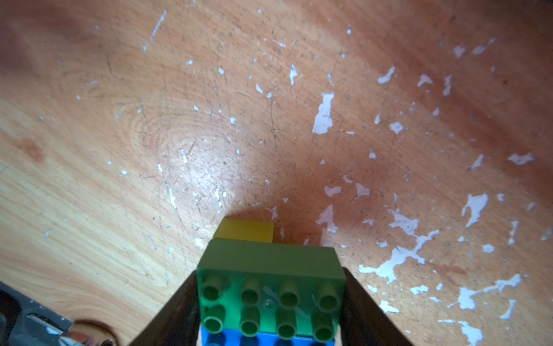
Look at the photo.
- Please estimate the fingertips' distance from the green brick at <283, 282>. In cm, please. No need to be exact.
- 2 centimeters
